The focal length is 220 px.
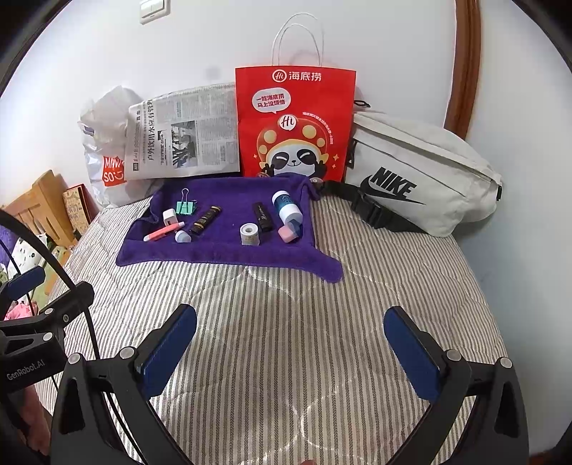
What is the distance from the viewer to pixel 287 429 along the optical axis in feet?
0.56

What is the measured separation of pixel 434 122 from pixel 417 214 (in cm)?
32.9

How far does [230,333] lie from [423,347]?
0.24 m

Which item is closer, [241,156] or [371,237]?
[371,237]

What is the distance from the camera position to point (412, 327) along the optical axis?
81 millimetres

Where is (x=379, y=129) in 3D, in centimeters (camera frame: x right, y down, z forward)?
(16.9, -21.8, 35.4)

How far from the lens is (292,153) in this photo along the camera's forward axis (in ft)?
1.41

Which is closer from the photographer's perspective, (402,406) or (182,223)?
(402,406)

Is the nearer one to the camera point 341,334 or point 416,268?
point 341,334

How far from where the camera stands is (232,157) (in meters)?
0.43

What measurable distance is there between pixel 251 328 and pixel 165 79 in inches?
23.40

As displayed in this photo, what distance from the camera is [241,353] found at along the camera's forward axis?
0.771 ft

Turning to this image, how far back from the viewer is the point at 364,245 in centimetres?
36.5

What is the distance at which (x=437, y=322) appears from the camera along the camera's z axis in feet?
0.84

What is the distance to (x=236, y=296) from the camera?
11.57 inches

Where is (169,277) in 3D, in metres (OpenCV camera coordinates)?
(-0.194, 0.055, 0.310)

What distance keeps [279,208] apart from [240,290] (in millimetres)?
163

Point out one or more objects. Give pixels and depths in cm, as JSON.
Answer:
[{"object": "purple cloth", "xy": [222, 250], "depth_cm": 31.1}]
